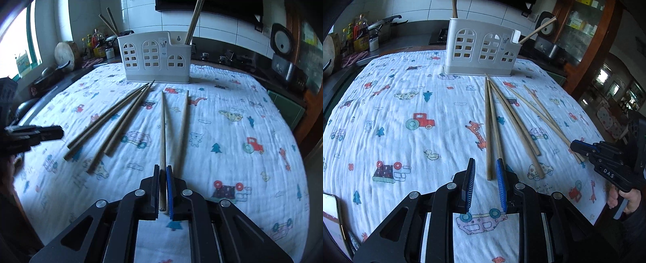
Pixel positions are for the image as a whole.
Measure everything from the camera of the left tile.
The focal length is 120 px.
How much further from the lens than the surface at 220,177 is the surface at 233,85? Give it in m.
about 0.174 m
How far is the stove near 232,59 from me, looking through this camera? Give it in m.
about 0.599 m
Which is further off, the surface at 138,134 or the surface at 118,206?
the surface at 138,134
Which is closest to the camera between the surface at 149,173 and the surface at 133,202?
the surface at 133,202
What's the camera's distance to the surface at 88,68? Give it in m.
about 0.662 m
